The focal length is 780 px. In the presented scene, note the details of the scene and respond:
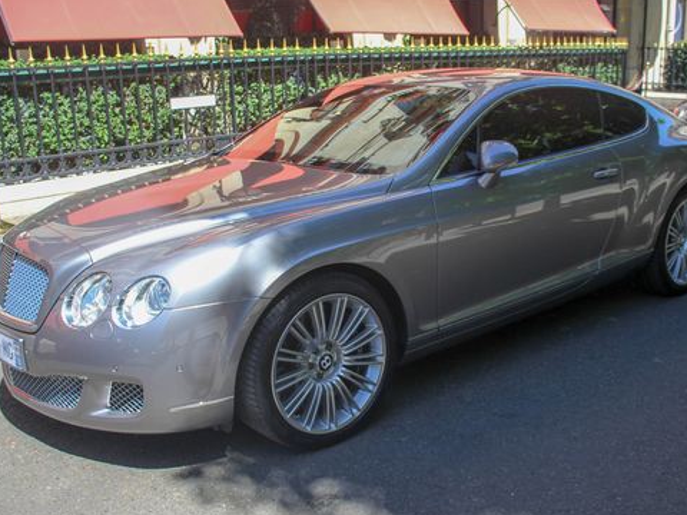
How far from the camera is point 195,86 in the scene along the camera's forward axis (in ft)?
32.7

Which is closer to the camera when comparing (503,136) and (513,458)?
(513,458)

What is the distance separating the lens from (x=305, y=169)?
4.25 meters

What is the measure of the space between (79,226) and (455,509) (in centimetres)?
213

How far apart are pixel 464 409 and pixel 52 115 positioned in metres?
6.68

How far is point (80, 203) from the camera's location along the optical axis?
4.19 m

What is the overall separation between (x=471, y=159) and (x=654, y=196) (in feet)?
5.52

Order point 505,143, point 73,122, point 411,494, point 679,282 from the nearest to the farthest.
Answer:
point 411,494 → point 505,143 → point 679,282 → point 73,122

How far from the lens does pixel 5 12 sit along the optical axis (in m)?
9.61

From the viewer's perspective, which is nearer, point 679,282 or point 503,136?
point 503,136

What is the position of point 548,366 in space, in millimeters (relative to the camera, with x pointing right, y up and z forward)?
(1180, -629, 4451)

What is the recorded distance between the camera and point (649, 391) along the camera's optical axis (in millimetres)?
4084

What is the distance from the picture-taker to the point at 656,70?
25102 millimetres

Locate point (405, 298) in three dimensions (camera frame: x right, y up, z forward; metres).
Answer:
(0.30, -0.20, 3.79)

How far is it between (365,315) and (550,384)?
1.23m

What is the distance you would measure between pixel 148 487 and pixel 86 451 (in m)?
0.47

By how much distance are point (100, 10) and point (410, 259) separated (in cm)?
815

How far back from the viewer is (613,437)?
11.9 feet

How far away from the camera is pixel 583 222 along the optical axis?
15.2 ft

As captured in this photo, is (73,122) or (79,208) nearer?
(79,208)

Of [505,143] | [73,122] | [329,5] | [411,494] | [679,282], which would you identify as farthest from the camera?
[329,5]

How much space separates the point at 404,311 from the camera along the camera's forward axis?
3808 millimetres

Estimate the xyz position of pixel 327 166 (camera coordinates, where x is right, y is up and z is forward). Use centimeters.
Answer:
(-9, 49, 424)
